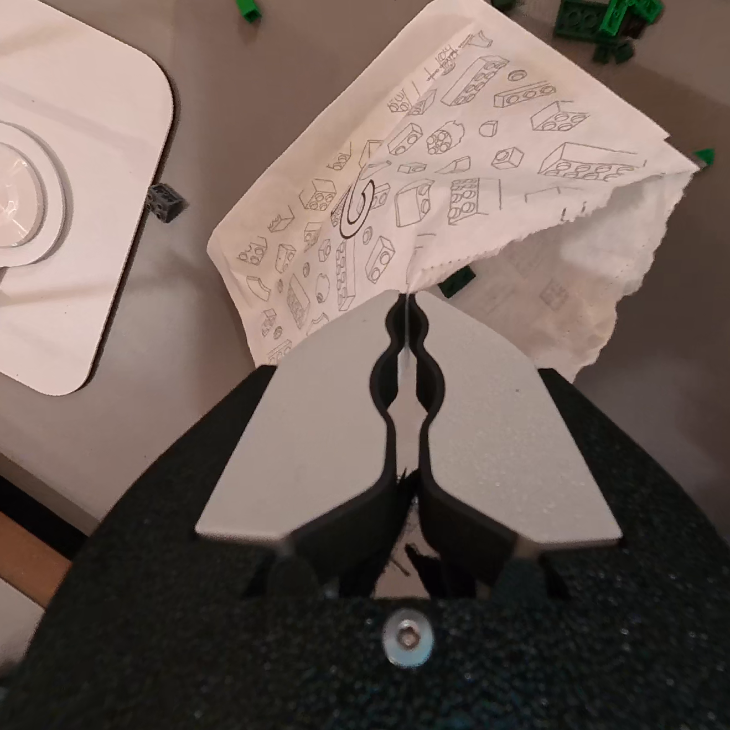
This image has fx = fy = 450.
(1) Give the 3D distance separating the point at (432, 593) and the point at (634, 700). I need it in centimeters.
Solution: 28.2
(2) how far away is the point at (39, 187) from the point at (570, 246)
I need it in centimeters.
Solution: 30.5
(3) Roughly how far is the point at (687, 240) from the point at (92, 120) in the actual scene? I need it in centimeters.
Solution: 34.3
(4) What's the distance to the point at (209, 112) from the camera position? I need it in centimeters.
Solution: 25.4
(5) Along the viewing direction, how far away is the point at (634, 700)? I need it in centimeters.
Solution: 4.6
